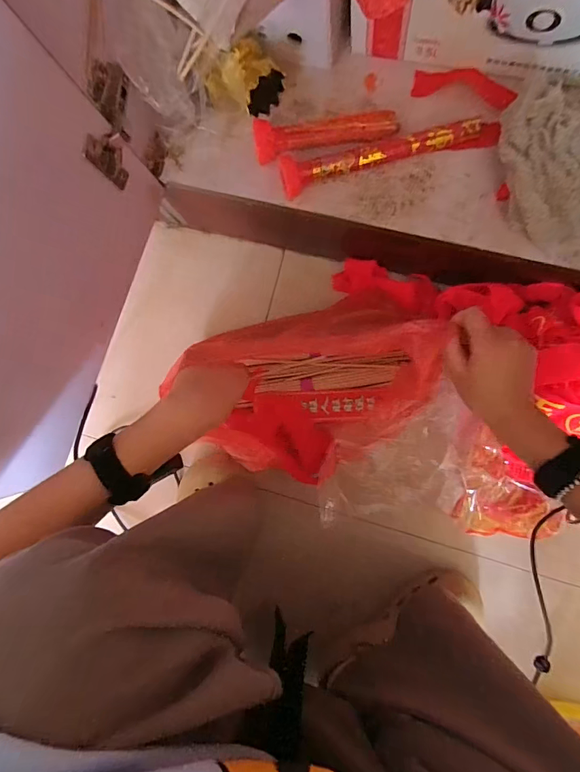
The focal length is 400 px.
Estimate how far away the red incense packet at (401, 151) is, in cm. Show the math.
Edge pixels: (281, 179), (497, 135)
Physical size ≈ 22.6 cm
Size in pixels = √((497 − 281)² + (179 − 135)²) = 220 px
Depth = focal length × physical size ÷ size in pixels = 400 × 22.6 ÷ 220 = 41.1 cm
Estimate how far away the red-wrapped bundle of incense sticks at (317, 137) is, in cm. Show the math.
Edge pixels: (253, 140), (396, 132)
Physical size ≈ 14.7 cm
Size in pixels = √((396 − 253)² + (140 − 132)²) = 143 px
Depth = focal length × physical size ÷ size in pixels = 400 × 14.7 ÷ 143 = 41.1 cm
